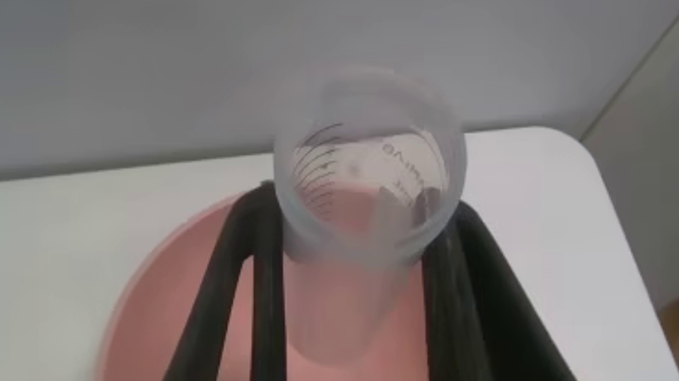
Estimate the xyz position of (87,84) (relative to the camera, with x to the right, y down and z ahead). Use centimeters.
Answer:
(-10.8, -4.6, 25.5)

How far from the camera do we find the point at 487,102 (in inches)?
12.58

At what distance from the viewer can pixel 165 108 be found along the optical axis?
0.278m

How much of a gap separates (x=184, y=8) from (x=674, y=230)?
511mm

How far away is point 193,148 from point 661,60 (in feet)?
0.788

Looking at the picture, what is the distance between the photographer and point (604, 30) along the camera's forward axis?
0.285 metres

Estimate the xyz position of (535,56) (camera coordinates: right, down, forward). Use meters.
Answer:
(0.092, -0.063, 0.294)

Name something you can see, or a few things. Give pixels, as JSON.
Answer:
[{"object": "emptied clear test tube", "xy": [365, 200]}]

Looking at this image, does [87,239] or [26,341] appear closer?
[26,341]

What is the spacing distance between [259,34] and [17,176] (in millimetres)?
158

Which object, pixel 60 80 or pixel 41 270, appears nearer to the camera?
pixel 60 80

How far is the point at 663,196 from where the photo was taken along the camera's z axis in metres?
0.484

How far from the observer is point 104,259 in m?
0.285

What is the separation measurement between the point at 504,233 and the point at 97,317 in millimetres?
204

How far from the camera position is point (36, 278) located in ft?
0.911

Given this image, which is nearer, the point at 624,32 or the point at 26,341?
the point at 26,341

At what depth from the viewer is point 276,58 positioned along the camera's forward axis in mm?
262

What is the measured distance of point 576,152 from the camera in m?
0.340
